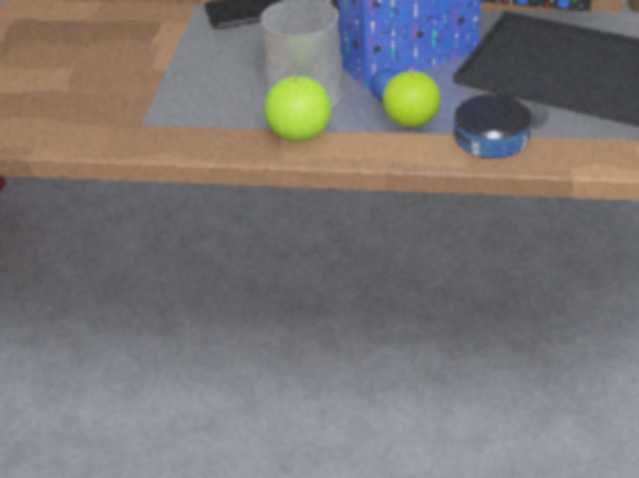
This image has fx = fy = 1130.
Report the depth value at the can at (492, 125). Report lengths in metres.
About 1.21 meters
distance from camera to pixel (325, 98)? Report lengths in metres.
About 1.24 meters
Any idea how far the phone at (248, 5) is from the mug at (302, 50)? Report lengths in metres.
About 0.28 meters
